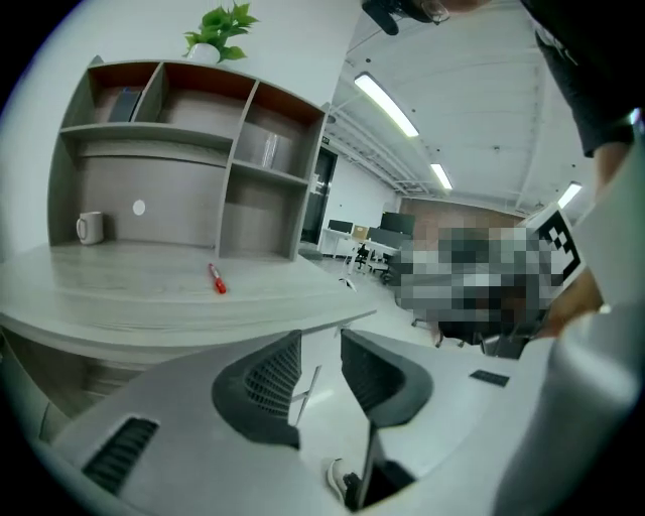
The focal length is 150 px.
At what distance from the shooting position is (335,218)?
380.1cm

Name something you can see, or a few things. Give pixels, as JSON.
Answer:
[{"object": "plant", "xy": [220, 30]}, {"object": "desk", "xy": [151, 293]}]

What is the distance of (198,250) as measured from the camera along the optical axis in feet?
1.292

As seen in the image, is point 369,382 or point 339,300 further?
point 339,300

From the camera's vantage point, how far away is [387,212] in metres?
2.438

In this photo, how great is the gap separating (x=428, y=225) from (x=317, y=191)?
3582 millimetres

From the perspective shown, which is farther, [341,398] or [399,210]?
[399,210]

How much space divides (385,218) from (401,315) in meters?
1.612

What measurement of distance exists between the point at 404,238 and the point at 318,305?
223.2 cm

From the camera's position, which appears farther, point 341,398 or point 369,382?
point 341,398

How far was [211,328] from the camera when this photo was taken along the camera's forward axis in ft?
0.512

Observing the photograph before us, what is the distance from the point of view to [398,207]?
4.929 metres

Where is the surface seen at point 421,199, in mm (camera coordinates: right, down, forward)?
(3291, -1938, 4294)

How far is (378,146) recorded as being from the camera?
260.1 centimetres

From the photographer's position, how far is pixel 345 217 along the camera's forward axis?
3.944 m

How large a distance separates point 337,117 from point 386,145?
4.269 feet

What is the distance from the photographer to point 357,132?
7.368 feet

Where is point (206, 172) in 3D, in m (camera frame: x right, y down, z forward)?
(-0.378, -0.279, 0.388)
